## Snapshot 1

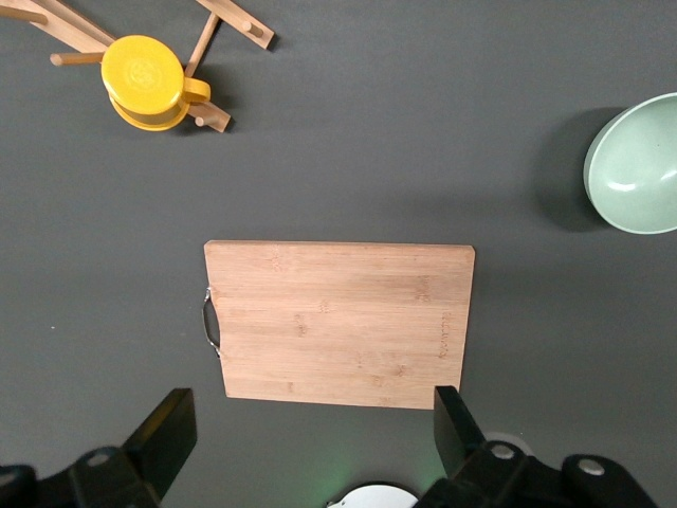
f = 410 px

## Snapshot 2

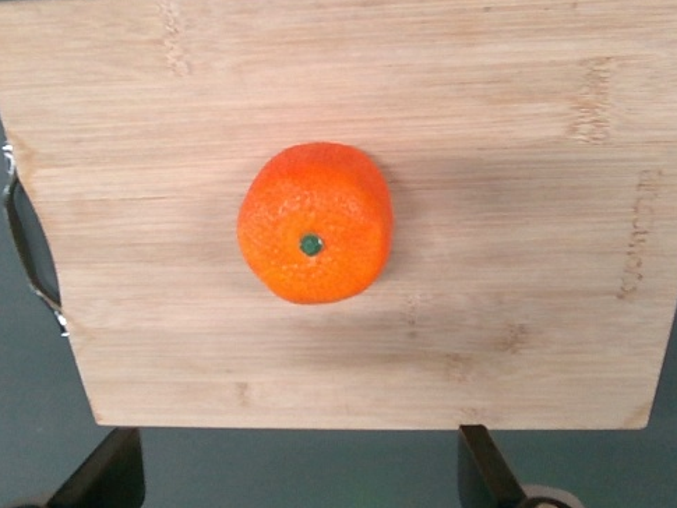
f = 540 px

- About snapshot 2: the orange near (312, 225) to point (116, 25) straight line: 128 mm
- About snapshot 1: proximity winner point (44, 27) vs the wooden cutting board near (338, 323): Point (44, 27)
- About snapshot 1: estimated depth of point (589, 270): 487 mm
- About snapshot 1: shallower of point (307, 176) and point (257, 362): Point (307, 176)
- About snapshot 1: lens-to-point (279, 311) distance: 536 mm
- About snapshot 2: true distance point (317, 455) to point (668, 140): 263 mm
